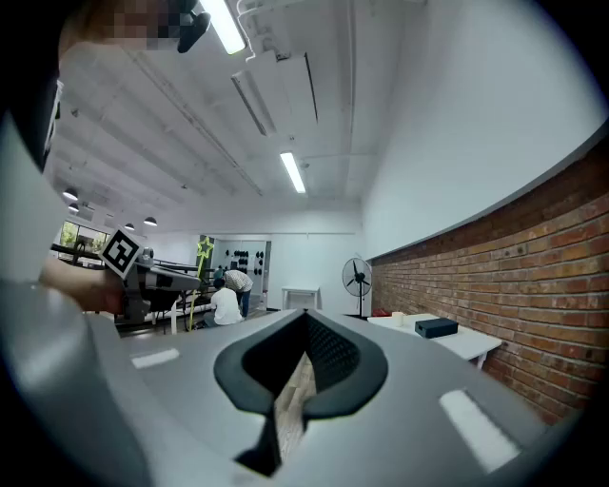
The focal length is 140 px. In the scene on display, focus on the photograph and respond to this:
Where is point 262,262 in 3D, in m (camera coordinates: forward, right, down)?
(4.226, -1.346, 0.657)

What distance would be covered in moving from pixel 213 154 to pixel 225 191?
1765mm

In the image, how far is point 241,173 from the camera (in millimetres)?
3223

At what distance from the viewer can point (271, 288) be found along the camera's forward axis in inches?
145.13

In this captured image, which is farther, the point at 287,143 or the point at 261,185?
the point at 261,185

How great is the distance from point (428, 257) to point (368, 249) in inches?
73.19

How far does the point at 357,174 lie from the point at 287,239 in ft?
7.699

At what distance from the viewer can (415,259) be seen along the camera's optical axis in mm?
1345

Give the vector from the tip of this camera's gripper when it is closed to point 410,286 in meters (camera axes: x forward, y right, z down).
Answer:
(1.294, 1.200, 0.469)

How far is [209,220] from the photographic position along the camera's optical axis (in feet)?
15.003

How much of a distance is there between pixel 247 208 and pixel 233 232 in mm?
882

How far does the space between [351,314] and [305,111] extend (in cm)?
392.3

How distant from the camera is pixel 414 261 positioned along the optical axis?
1370mm

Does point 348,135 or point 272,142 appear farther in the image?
point 272,142

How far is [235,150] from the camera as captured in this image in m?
2.575

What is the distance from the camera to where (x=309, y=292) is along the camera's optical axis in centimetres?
302.3

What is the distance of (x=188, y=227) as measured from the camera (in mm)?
4672

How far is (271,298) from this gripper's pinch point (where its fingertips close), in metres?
3.926

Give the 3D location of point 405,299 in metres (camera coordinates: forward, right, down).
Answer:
(1.484, 1.211, 0.706)

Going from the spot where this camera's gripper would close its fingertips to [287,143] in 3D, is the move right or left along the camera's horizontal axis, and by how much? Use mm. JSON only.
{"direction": "left", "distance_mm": 345}

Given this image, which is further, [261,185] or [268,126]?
[261,185]

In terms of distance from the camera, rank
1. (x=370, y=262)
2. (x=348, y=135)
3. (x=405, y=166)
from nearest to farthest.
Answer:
(x=405, y=166), (x=348, y=135), (x=370, y=262)

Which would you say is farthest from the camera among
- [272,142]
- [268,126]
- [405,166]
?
[272,142]

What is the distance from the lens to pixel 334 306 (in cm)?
331.3

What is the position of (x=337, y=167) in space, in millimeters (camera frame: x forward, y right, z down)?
(2741, 634, -1516)

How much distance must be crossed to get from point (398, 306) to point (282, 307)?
277.7cm

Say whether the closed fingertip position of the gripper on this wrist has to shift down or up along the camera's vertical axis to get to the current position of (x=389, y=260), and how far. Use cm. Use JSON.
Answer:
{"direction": "down", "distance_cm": 24.7}
